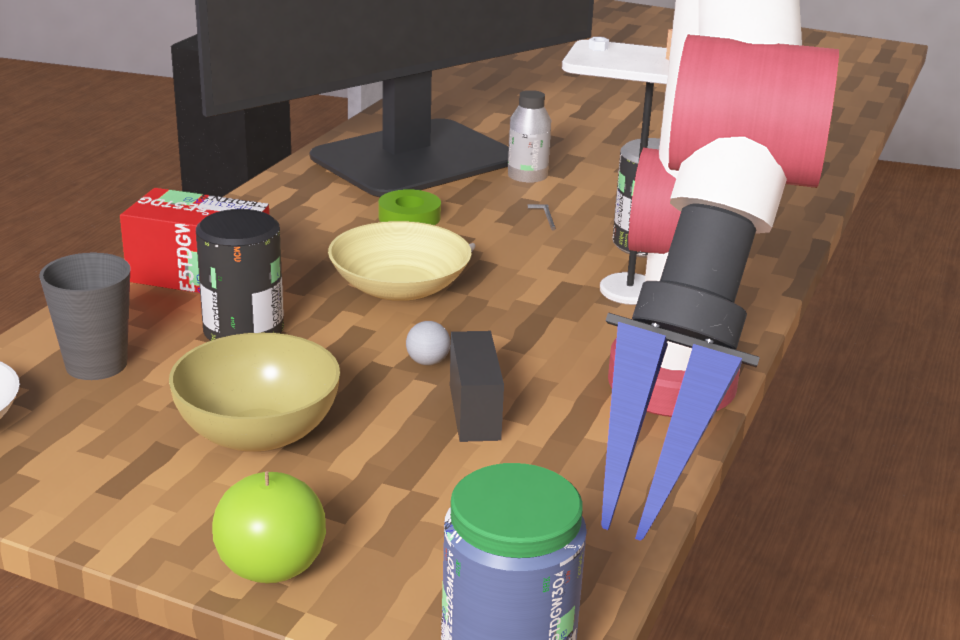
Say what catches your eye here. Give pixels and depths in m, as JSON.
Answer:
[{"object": "ball", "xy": [428, 343], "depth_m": 1.154}, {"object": "bowl", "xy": [255, 389], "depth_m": 1.110}]

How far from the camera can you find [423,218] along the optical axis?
1.430m

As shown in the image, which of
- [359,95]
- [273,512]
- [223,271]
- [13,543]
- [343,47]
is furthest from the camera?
[359,95]

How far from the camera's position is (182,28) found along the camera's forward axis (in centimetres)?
420.2

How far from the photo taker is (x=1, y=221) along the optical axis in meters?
3.266

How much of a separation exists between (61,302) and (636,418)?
1.756 feet

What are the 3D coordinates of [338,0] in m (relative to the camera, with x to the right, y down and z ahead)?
(-0.156, -0.353, 1.451)

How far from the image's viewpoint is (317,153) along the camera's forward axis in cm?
159.6

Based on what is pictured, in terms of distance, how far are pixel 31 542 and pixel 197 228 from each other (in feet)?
1.099

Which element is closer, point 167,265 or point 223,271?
point 223,271

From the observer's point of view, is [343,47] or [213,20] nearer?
[213,20]

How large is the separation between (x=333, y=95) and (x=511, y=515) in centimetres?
353.3

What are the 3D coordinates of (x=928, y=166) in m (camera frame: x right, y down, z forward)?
(1.304, -0.446, 3.819)

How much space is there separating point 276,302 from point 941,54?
2981 mm

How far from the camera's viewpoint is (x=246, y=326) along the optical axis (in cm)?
117.8

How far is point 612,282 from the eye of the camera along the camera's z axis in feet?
4.331

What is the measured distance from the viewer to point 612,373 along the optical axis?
1.143 metres

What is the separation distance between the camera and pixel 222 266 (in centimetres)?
115.0
